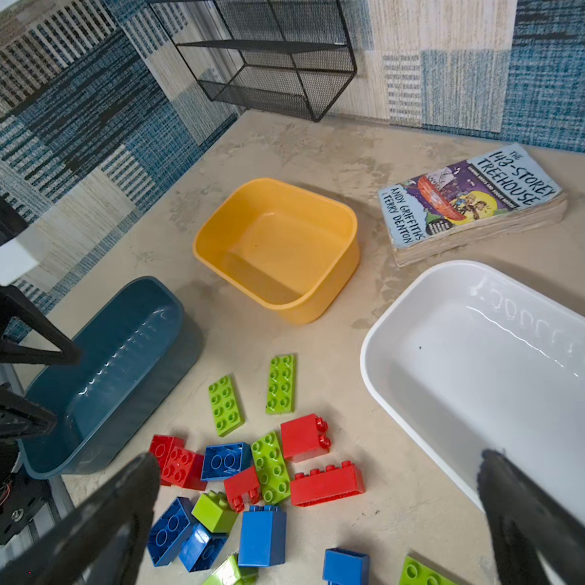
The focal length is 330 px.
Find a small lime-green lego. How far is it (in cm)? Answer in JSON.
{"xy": [267, 452], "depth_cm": 36.2}
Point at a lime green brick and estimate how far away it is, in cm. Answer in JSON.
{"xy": [225, 409], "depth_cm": 41.2}
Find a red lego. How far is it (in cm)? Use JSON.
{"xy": [339, 482], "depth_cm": 30.6}
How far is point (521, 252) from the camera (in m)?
0.391
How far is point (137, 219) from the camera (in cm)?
79.2
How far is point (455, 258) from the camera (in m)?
0.415
